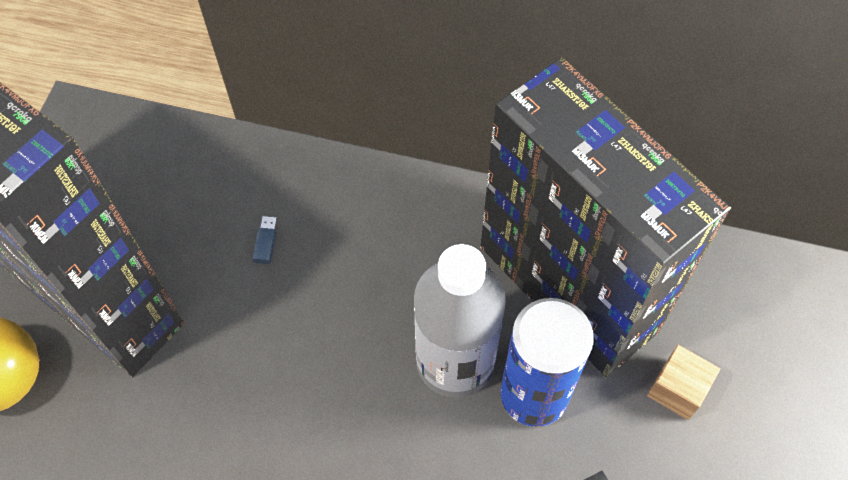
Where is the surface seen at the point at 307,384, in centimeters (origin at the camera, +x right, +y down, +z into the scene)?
(-9.2, 11.4, 76.0)

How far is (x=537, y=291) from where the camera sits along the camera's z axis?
76.7 centimetres

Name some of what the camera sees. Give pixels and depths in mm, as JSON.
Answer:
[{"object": "can", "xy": [545, 361], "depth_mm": 626}, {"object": "cube", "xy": [683, 382], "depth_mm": 722}]

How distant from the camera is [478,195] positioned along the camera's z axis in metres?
0.836

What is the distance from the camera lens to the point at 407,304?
79.0 centimetres

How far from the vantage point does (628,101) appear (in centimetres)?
116.2

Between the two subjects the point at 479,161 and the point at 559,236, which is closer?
the point at 559,236

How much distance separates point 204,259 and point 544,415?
311 mm

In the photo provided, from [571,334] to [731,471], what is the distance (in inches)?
7.81

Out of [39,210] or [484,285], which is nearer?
[39,210]

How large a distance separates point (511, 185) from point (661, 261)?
0.475 ft

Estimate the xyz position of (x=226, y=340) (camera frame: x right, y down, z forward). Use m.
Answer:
(-0.159, 0.081, 0.777)

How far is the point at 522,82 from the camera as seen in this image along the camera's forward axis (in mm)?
1181

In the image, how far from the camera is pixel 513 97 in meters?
0.627

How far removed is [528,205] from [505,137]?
60mm

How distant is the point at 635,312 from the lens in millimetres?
645

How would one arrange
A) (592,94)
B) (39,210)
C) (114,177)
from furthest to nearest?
(114,177) > (592,94) > (39,210)

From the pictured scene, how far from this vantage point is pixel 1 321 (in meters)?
0.726
